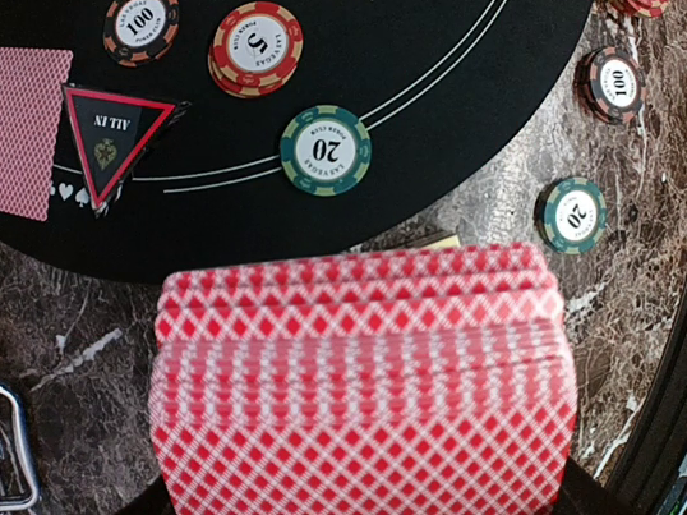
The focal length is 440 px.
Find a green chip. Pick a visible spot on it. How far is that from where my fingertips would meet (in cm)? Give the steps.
Where the fingertips would meet: at (372, 444), depth ~ 9.2 cm
Green chip: at (326, 147), depth ~ 18.9 cm
Ahead = object depth - fingertip depth = 18.9 - 9.2 = 9.7 cm
Right of the fingertips ~ -1.8 cm
Down from the fingertips ~ -8.2 cm
Total distance = sqrt(ahead**2 + right**2 + down**2) = sqrt(9.7**2 + (-1.8)**2 + (-8.2)**2) = 12.8 cm
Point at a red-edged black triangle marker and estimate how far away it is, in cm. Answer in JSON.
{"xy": [115, 127], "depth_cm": 17.5}
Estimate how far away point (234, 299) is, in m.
0.061
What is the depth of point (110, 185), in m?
0.178
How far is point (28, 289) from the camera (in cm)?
18.9
